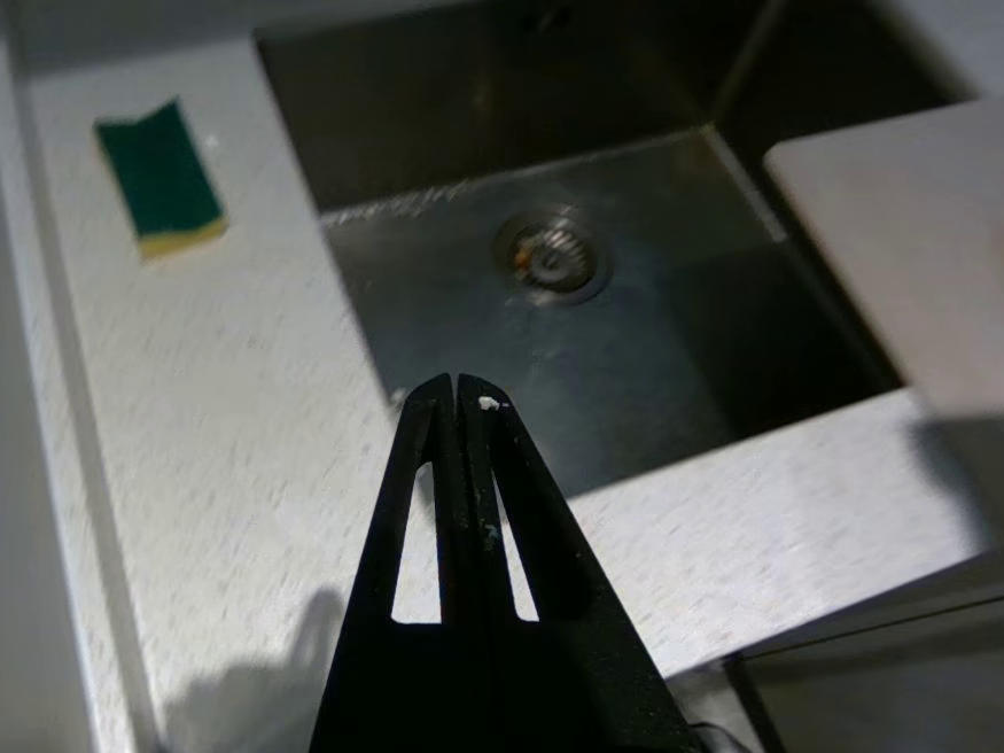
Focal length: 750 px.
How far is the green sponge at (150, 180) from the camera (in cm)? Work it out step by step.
True span ≈ 4.8 cm
Edges: (121, 192), (199, 162)
Span in pixels = √((199 - 121)² + (192 - 162)²) = 84 px
Depth = focal length × true span / span in pixels = 750 × 4.8 / 84 = 42.9 cm
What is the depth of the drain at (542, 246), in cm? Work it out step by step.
True span ≈ 10.9 cm
Edges: (519, 215), (582, 300)
Span in pixels = √((582 - 519)² + (300 - 215)²) = 106 px
Depth = focal length × true span / span in pixels = 750 × 10.9 / 106 = 77.1 cm
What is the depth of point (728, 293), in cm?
71.9
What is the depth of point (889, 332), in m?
0.440
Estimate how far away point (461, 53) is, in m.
0.611
